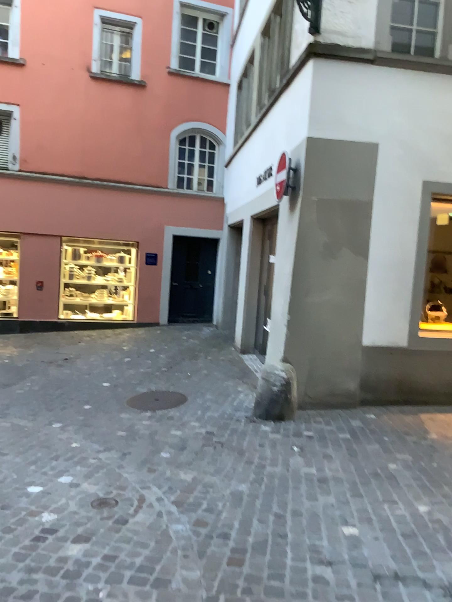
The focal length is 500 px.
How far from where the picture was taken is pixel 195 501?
3.17 metres

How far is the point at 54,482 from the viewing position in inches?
133

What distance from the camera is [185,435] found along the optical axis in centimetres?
444

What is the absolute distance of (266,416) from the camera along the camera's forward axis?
491cm

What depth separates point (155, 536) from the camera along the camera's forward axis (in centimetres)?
272

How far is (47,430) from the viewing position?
4469mm

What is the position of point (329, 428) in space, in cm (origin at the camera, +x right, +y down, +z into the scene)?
(98, 125, 472)

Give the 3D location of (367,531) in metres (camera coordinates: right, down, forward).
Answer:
(0.80, 1.34, 2.84)

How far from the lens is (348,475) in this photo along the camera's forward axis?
11.9ft

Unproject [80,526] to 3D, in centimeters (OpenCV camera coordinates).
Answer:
(-80, 128, 277)

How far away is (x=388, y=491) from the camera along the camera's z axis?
3359 millimetres

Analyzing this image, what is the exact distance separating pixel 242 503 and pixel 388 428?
7.04 ft

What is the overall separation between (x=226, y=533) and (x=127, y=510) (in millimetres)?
626

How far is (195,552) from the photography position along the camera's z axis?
8.50 ft
